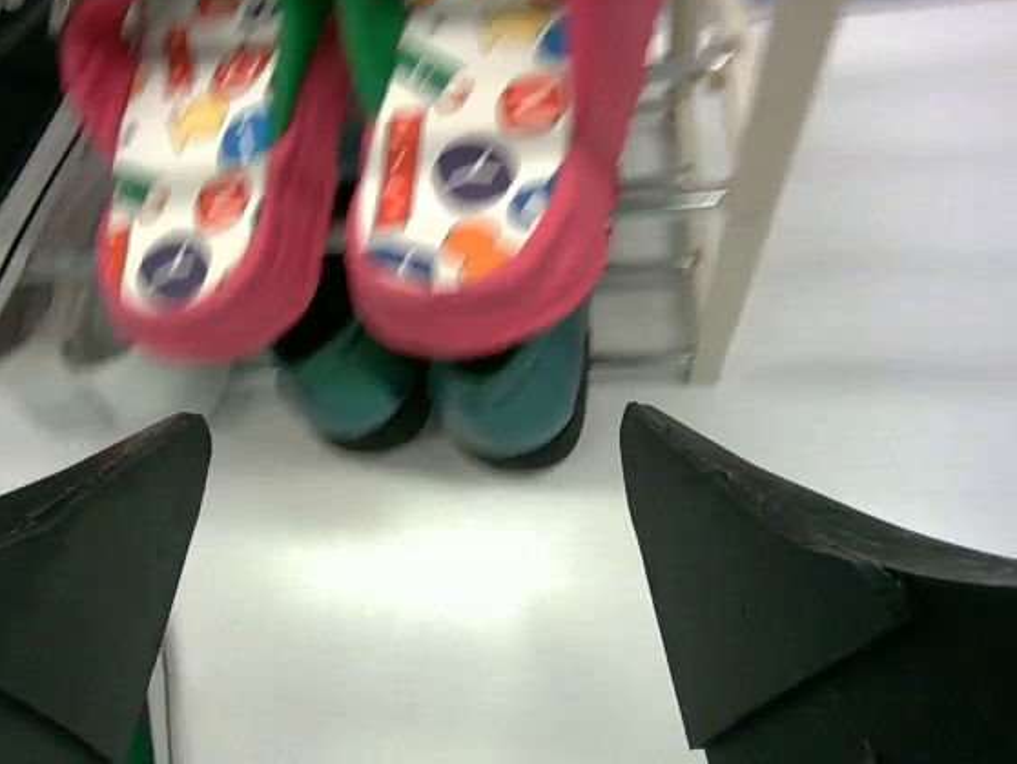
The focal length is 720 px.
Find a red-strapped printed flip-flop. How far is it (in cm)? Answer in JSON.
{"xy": [212, 236], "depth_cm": 23.5}
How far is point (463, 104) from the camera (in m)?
0.23
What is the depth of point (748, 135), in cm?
20.4
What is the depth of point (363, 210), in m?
0.22
